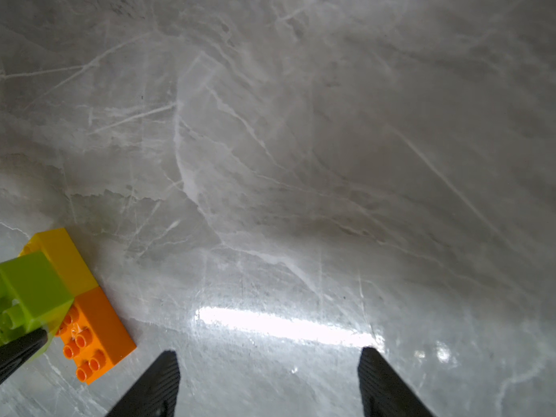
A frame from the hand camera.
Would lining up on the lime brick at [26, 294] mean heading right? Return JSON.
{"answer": false}

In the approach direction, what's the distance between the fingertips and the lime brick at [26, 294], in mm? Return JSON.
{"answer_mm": 37}

